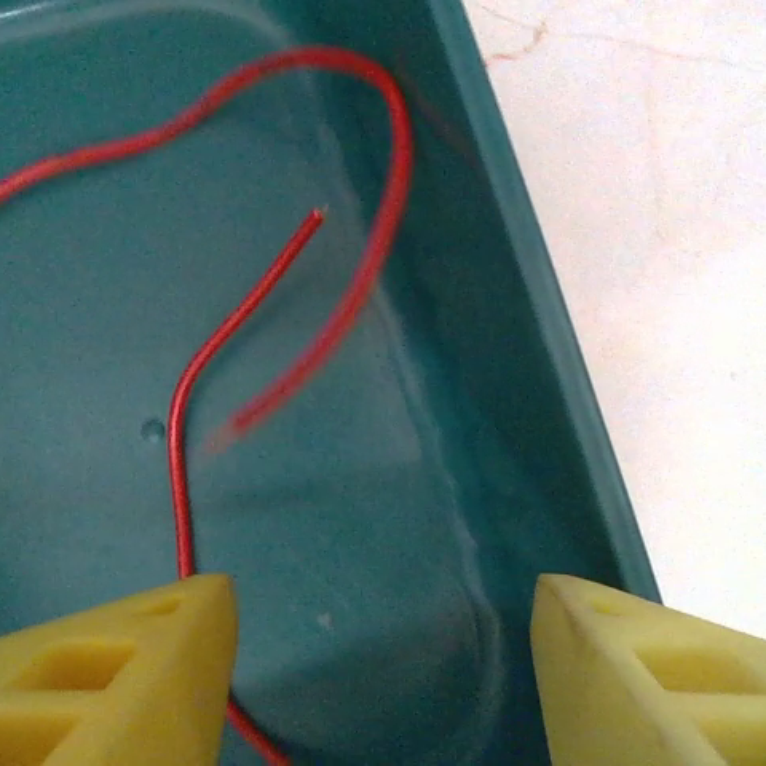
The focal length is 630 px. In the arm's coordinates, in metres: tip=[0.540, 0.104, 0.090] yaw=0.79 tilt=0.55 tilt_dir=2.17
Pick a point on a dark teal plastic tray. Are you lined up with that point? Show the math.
Dark teal plastic tray: at (385, 525)
Spot straight below the gripper: (355, 535)
Error right in the image ≈ 0.007 m
Error up in the image ≈ 0.003 m
Image right, in the arm's axes = (cos(yaw), sin(yaw)) = (cos(0.79), sin(0.79)) = (0.704, 0.710)
Image up, in the arm's axes = (-sin(yaw), cos(yaw)) = (-0.710, 0.704)
Move = error right × image right + error up × image up = 0.007 × (0.704, 0.710) + 0.003 × (-0.710, 0.704) = (0.003, 0.007) m
New position = tip + move = (0.540, 0.104) + (0.003, 0.007) = (0.543, 0.111) m
Distance to move = √(0.003² + 0.007²) = 0.008 m
Lined up (within 0.02 m)? 0.008 < 0.02, so yes
